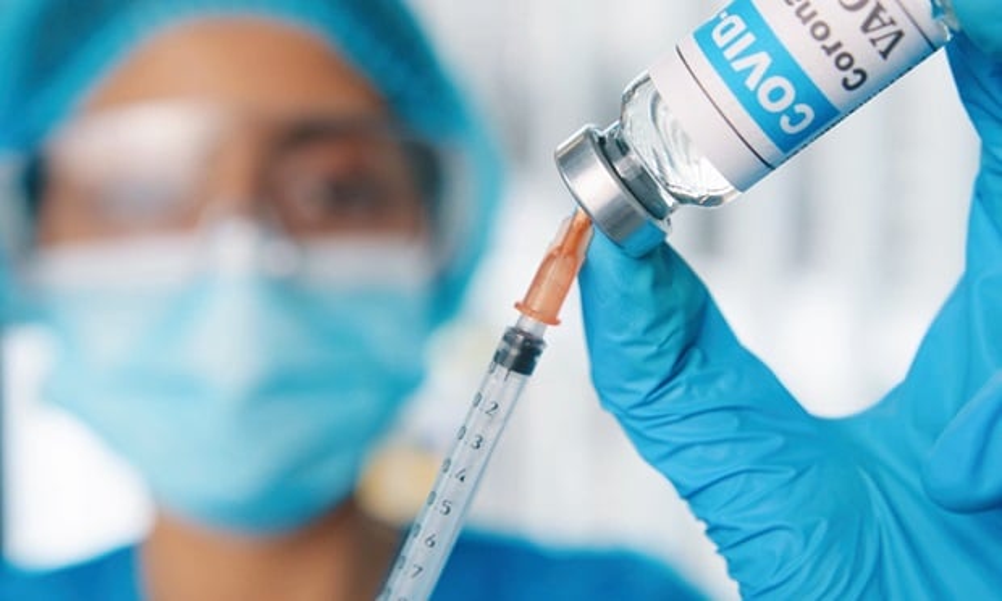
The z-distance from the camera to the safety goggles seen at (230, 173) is 0.674 meters.
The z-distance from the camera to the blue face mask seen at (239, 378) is 0.666 meters.
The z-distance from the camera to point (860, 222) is 0.762 meters.
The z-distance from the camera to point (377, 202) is 0.708 meters.
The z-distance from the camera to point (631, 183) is 0.446 meters.
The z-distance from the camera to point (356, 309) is 0.703 meters.
